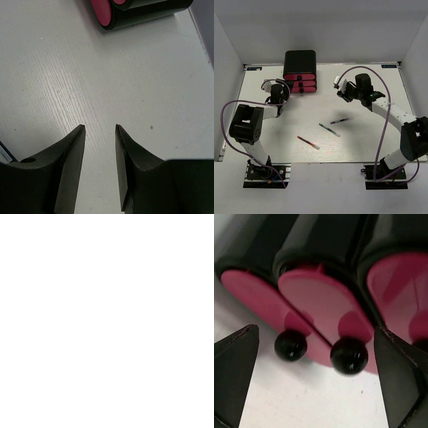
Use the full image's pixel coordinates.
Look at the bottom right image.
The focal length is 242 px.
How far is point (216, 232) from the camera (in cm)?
19.5
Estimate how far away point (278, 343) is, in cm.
21.9
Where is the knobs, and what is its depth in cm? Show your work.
Location: (349, 355)
Endpoints: (349, 336), (349, 374)
Size in pixels = 374 - 336 = 38 px
Actual size ~ 2.9 cm
Distance from the camera = focal length * actual size / size in pixels = 242 * 2.9 / 38 = 18.5 cm
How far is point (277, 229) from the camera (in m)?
0.172
